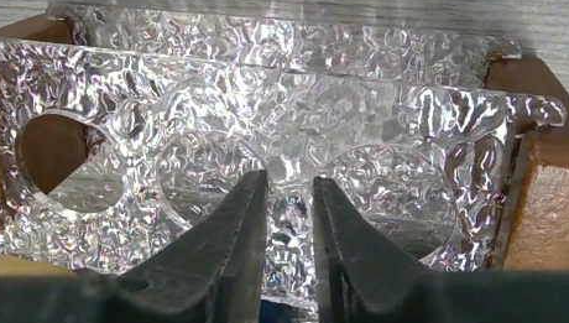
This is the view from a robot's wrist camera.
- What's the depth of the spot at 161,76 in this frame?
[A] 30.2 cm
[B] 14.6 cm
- [B] 14.6 cm
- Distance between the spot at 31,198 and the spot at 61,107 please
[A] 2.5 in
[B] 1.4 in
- [B] 1.4 in
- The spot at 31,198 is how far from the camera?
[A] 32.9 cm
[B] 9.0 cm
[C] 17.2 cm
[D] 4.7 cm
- [C] 17.2 cm
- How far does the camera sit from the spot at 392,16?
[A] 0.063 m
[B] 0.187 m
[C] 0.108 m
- [B] 0.187 m
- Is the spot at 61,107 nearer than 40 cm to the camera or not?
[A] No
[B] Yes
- [B] Yes
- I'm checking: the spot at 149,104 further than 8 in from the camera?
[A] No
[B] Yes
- [A] No
